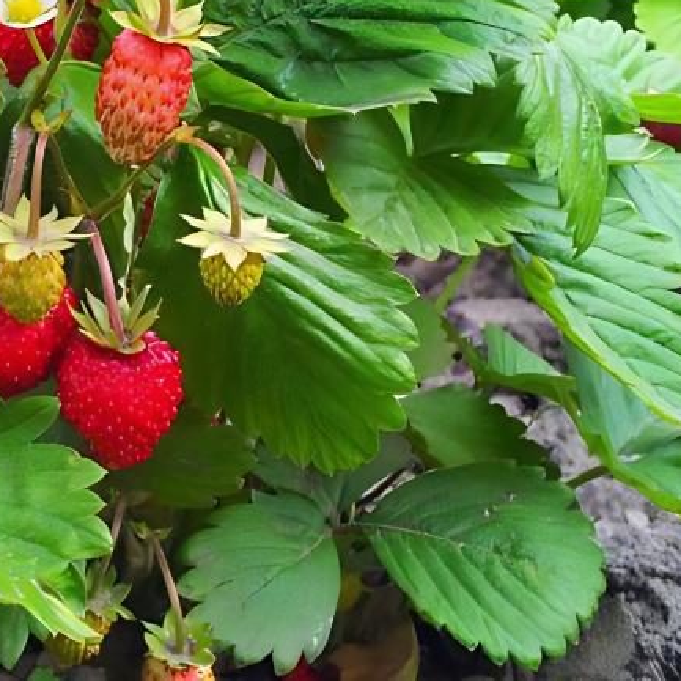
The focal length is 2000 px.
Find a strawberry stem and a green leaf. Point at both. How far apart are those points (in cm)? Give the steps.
Strawberry stem: at (107, 285), depth ≈ 23.9 cm
Green leaf: at (371, 0), depth ≈ 25.7 cm
Offset in the image plane ≈ 4.8 cm
Depth offset = 25.7 − 23.9 = 1.8 cm
Straight-line distance = √(offset in the image plane² + depth offset²) = √(4.8² + 1.8²) = 5.1 cm
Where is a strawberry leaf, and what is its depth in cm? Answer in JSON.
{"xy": [288, 327], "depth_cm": 25.7}
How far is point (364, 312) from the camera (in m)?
0.255
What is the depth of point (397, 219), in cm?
26.5
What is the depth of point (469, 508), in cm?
29.5
